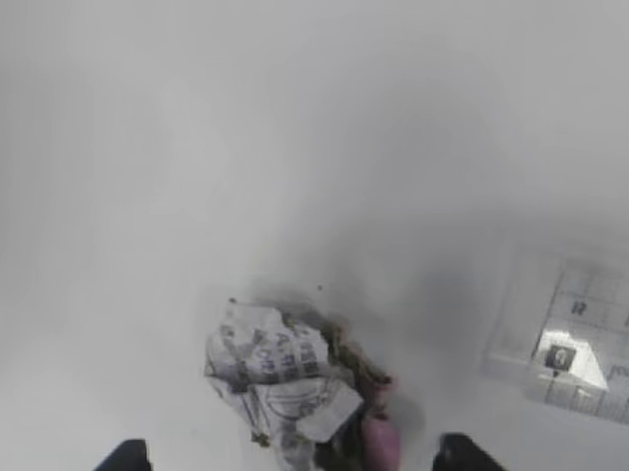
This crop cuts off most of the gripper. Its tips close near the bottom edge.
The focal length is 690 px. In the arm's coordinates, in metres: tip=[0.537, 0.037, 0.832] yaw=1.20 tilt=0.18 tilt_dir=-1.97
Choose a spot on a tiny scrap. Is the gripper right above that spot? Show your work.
Tiny scrap: at (302, 387)
Spot straight below the gripper: (307, 386)
Offset right in the picture ≈ -0.002 m
Offset up in the picture ≈ -0.005 m
Picture right, in the arm's axes = (cos(yaw), sin(yaw)) = (cos(1.20), sin(1.20)) = (0.362, 0.932)
Picture up, in the arm's axes = (-sin(yaw), cos(yaw)) = (-0.932, 0.362)
Move = offset right * picture right + offset up * picture up = -0.002 * (0.362, 0.932) + (-0.005) * (-0.932, 0.362) = (0.004, -0.004) m
New position = tip + move = (0.537, 0.037) + (0.004, -0.004) = (0.541, 0.033) m
Length of the move = sqrt(0.004^2 + (-0.004)^2) = 0.006 m
Lined up (within 0.02 m)? 0.006 < 0.02, so yes
